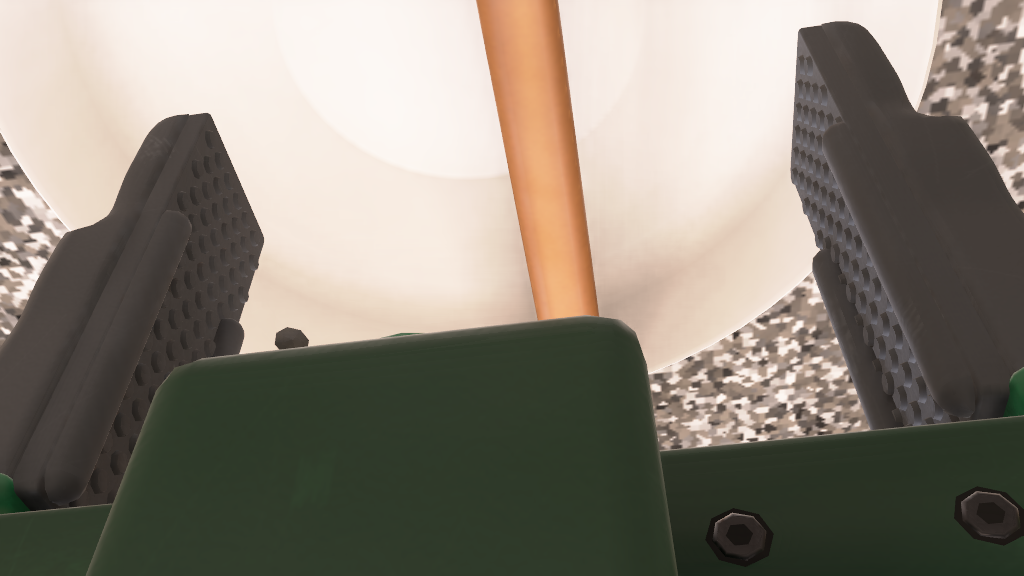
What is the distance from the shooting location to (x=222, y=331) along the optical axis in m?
0.14

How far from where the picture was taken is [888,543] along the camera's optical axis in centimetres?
6.6

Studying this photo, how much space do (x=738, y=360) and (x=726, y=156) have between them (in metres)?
0.12

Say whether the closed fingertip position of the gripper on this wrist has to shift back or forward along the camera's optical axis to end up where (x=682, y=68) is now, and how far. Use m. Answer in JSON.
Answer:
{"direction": "forward", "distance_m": 0.136}

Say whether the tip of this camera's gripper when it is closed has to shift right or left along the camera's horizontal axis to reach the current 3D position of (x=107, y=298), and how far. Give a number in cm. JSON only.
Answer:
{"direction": "left", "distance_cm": 5.1}

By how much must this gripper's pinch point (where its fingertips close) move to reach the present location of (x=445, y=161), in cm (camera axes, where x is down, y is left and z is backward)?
(-1.9, 2.2, -16.4)

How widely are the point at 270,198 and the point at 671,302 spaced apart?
0.479 ft

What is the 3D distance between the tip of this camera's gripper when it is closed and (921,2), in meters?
0.14

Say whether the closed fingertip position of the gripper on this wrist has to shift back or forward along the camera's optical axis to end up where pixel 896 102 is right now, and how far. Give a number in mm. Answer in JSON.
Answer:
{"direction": "back", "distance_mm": 33}

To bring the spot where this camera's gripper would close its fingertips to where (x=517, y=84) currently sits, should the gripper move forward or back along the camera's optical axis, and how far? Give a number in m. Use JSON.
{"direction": "forward", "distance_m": 0.081}

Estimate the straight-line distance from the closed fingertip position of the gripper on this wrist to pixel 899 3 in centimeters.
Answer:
14.5

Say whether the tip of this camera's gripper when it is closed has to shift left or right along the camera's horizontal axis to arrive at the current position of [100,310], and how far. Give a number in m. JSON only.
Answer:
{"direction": "left", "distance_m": 0.052}

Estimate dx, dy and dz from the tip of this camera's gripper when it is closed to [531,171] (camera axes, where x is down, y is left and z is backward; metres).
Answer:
(-0.008, -0.006, -0.099)

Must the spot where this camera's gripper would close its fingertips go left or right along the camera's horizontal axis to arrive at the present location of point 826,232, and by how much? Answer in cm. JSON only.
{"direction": "right", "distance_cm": 4.8}

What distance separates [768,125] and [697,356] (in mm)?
129

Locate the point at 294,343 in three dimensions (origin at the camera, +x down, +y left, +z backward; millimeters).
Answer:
(4, 15, -62)

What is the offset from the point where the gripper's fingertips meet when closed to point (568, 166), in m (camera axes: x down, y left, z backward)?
(-0.009, -0.016, -0.098)

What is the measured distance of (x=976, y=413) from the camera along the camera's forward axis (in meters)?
0.09

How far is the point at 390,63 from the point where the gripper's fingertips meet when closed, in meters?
0.15

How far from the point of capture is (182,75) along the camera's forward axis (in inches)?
11.41
